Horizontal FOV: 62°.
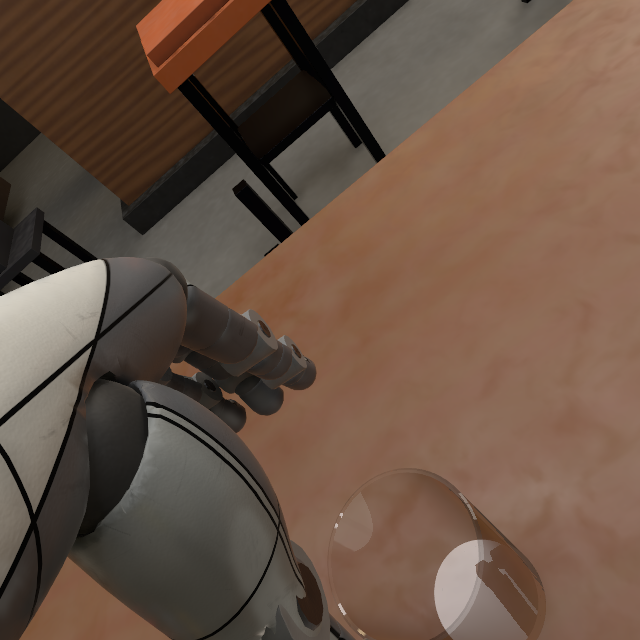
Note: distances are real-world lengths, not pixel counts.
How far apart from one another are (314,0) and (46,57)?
115.7 cm

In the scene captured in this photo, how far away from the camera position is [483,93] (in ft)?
1.728

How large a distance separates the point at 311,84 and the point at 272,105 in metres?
0.158

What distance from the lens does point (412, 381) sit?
39.5 cm

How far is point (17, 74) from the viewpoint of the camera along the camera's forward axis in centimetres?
218.2

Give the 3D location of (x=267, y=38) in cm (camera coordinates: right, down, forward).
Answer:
(-23.5, -126.2, 240.7)

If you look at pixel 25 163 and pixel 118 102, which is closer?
pixel 118 102

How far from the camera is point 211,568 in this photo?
0.282ft

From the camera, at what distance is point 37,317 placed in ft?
0.275

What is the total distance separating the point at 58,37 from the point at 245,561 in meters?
2.589

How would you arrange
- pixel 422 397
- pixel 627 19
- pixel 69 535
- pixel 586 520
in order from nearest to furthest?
pixel 69 535 < pixel 586 520 < pixel 422 397 < pixel 627 19

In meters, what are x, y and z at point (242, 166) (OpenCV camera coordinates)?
(-0.360, -0.713, 2.493)

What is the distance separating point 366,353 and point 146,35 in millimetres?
1386

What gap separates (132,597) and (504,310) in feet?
1.125

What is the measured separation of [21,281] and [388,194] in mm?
2428

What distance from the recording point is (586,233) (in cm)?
37.9

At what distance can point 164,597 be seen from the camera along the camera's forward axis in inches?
3.34

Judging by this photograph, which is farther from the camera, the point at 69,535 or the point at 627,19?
the point at 627,19

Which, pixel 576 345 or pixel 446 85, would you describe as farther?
pixel 446 85

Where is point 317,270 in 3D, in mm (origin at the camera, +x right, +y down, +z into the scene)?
(-2, -48, 525)

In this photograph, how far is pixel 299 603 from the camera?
101 mm

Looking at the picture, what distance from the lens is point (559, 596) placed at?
0.903 ft

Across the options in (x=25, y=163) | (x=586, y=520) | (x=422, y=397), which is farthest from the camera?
(x=25, y=163)
